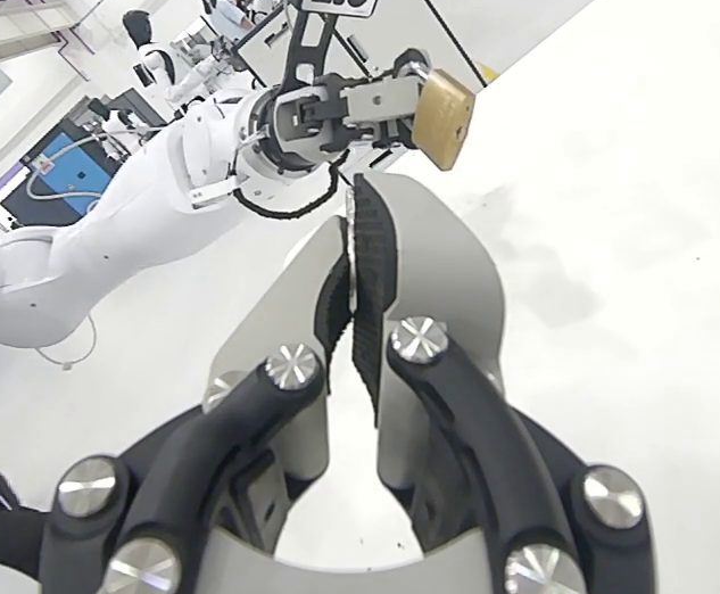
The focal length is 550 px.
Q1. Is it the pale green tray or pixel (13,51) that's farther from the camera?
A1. not visible

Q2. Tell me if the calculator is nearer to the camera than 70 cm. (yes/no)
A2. can't see any calculator

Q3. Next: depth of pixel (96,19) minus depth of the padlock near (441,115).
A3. approximately 518 cm

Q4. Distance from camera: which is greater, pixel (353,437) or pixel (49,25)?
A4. pixel (49,25)

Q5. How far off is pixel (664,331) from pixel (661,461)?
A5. approximately 7 cm

